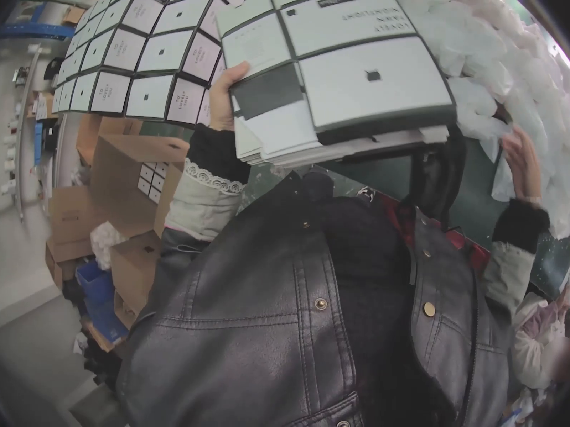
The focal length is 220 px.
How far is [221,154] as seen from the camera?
25.6 centimetres

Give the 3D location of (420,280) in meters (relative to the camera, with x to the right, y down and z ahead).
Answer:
(0.133, 0.064, 0.178)

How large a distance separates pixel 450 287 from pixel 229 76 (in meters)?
0.339

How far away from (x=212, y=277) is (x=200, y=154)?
0.153 m

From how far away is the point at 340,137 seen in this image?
0.618ft

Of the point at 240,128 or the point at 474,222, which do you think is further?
the point at 474,222

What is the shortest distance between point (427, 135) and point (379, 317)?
17.2 cm

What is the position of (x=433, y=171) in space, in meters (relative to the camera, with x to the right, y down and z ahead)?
(0.345, -0.098, 0.417)

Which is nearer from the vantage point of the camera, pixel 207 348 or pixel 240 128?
pixel 207 348

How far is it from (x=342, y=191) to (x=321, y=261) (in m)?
1.000

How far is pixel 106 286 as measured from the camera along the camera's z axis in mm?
1533

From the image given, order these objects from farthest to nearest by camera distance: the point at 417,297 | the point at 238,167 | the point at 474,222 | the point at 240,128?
1. the point at 474,222
2. the point at 238,167
3. the point at 240,128
4. the point at 417,297

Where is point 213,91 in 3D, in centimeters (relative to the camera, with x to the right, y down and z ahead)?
(-8.5, -14.7, 22.4)

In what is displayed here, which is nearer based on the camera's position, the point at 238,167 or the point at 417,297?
the point at 417,297

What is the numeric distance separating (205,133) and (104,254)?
6.485ft

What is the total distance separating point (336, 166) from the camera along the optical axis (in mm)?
540

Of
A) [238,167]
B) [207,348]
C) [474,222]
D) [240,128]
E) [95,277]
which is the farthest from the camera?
[95,277]

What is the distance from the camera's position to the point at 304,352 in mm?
134

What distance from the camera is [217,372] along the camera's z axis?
0.386ft

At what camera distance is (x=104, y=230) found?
1417 millimetres

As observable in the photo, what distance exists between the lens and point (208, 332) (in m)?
0.142

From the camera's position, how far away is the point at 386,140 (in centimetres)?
21.3

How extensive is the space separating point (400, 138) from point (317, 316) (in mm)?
199
